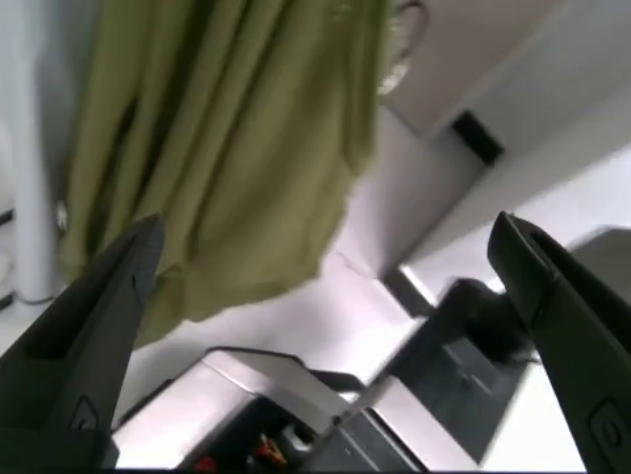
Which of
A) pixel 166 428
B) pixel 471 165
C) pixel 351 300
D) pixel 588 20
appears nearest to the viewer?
pixel 166 428

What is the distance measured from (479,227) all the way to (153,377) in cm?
75.0

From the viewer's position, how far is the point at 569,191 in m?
0.852

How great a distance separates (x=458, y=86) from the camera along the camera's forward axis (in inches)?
54.60

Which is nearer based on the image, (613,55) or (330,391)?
(330,391)

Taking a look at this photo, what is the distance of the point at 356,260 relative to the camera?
1188mm

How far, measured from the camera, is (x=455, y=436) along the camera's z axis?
1.637 ft

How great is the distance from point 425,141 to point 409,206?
0.320 meters

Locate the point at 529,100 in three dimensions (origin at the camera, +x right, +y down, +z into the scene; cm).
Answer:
(72.6, -46.5, 149.8)

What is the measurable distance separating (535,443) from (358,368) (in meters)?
0.522

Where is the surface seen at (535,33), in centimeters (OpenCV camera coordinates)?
(59.5, -55.2, 119.1)

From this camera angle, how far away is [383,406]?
482mm

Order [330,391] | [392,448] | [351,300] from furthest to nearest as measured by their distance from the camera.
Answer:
[351,300], [330,391], [392,448]

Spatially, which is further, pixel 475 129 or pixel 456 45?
pixel 475 129

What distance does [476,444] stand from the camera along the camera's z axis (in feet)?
1.657

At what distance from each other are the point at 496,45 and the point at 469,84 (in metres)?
0.131

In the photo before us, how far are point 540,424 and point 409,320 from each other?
0.438m

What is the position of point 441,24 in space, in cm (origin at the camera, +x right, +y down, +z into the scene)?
(37.8, -64.4, 131.6)

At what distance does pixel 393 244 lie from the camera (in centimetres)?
127.5

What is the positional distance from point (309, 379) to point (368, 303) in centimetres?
45.7

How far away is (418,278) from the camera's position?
1126 millimetres

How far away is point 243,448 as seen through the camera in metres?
0.631
